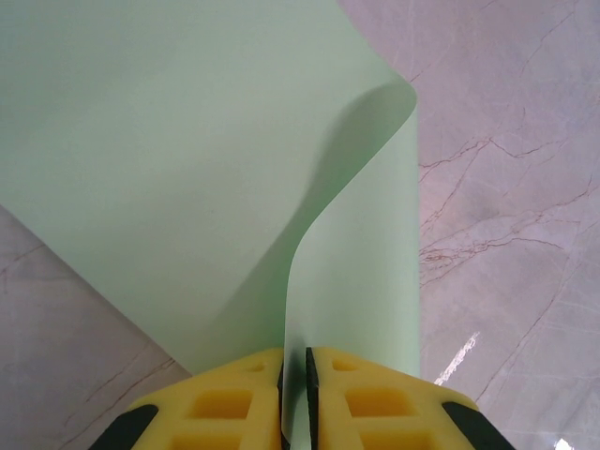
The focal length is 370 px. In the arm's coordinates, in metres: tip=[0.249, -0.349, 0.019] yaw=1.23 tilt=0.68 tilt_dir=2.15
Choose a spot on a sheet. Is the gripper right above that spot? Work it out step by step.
Sheet: at (187, 159)
Going straight down, the gripper lands at: (294, 363)
Gap right in the image ≈ -0.028 m
Gap up in the image ≈ 0.051 m
Image right, in the arm's axes = (cos(yaw), sin(yaw)) = (cos(1.23), sin(1.23)) = (0.334, 0.942)
Image up, in the arm's axes = (-sin(yaw), cos(yaw)) = (-0.942, 0.334)
Move = gap right × image right + gap up × image up = -0.028 × (0.334, 0.942) + 0.051 × (-0.942, 0.334) = (-0.057, -0.009) m
Goal = tip + move = (0.249, -0.349) + (-0.057, -0.009) = (0.192, -0.358) m
Length of the move = √((-0.057)² + (-0.009)²) = 0.058 m
Lined up (within 0.02 m)? 0.058 ≥ 0.02, so no
